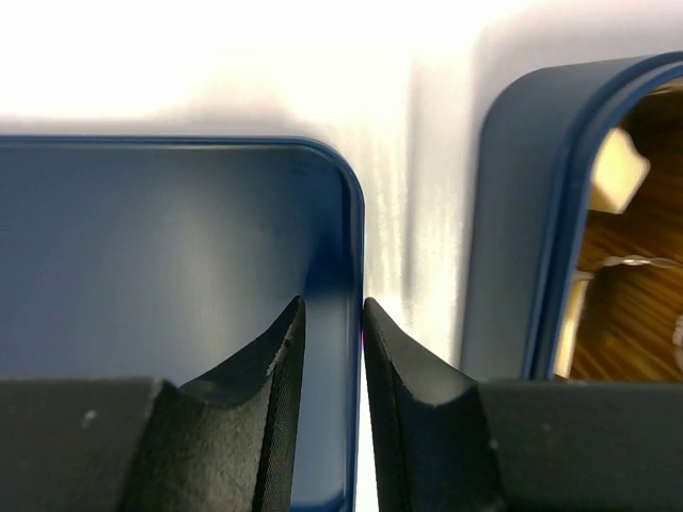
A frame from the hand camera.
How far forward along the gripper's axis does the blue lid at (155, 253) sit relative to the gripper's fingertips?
Approximately 1.7 cm
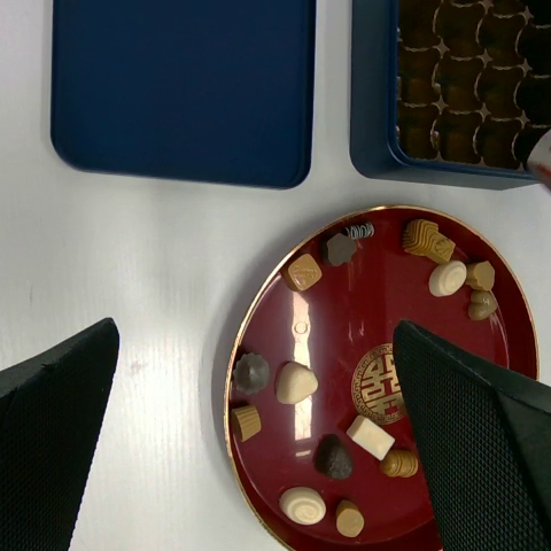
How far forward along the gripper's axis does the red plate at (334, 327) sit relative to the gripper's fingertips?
Approximately 12.4 cm
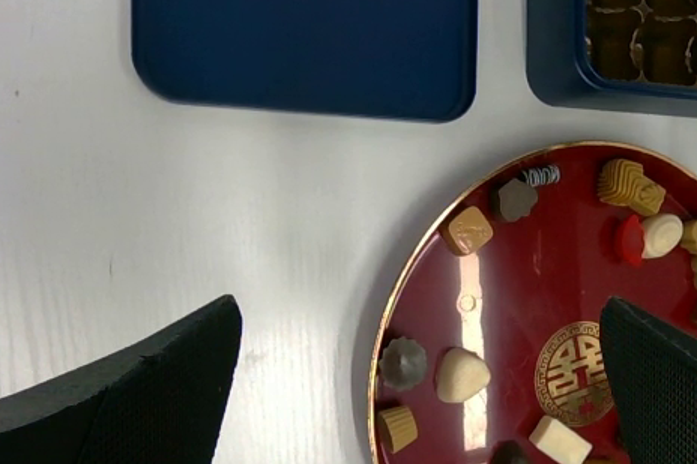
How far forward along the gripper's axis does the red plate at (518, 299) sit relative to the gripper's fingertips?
Approximately 12.8 cm
